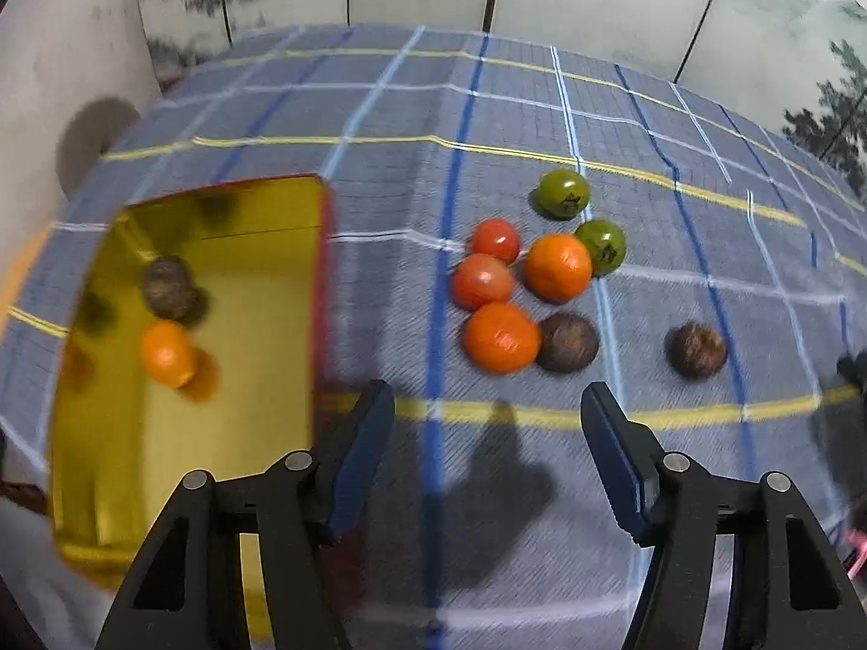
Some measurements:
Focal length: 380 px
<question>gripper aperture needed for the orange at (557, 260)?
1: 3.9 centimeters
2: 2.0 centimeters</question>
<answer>1</answer>
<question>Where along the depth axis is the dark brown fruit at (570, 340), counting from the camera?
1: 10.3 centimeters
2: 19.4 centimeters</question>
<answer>2</answer>
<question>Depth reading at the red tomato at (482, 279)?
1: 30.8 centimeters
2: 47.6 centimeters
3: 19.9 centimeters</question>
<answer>3</answer>
